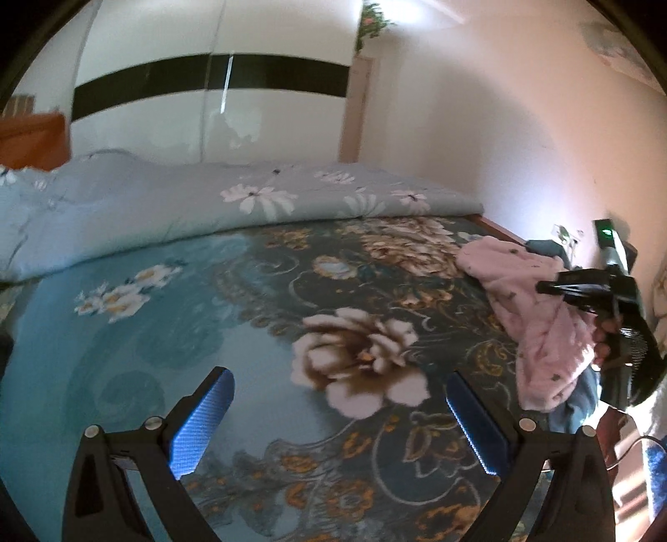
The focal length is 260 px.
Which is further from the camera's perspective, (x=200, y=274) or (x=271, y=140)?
(x=271, y=140)

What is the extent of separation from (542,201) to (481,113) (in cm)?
91.9

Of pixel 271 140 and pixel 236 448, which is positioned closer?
pixel 236 448

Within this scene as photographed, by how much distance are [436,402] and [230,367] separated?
219 mm

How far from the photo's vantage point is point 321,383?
247 millimetres

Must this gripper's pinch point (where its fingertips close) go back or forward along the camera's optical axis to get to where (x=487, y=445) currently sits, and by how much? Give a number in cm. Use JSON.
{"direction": "back", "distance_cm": 6.5}

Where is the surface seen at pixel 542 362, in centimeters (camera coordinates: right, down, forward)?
(25.2, 8.5, 23.1)

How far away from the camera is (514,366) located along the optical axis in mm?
281

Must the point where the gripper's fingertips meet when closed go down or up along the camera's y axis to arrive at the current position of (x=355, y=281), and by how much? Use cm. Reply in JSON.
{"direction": "up", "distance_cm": 5.4}

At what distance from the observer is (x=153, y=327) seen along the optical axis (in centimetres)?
28.2

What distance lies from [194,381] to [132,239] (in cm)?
41.8

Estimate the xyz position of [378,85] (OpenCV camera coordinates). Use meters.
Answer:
(0.546, -2.658, 2.480)

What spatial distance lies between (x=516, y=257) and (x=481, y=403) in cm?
48.5

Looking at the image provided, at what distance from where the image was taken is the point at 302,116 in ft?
4.902

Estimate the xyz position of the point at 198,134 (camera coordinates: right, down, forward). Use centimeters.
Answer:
(-88.7, -102.7, 126.6)

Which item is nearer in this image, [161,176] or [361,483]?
[361,483]

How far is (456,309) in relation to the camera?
373 millimetres

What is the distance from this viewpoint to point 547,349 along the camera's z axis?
23.3 centimetres

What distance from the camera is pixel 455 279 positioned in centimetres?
46.3

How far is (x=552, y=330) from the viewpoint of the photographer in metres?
0.245

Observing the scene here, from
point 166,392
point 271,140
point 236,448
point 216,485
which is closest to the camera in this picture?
point 216,485

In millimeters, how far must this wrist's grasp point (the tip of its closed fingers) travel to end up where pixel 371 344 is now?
176

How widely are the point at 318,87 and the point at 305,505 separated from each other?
204.4 centimetres

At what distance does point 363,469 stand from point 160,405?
20.2cm

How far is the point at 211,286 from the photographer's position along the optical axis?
371 millimetres

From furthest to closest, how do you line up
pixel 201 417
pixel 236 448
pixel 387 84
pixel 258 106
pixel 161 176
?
pixel 387 84 > pixel 258 106 > pixel 161 176 > pixel 236 448 > pixel 201 417

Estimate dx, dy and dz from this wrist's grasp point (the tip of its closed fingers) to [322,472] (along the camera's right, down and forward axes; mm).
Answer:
(-10, 110, 43)
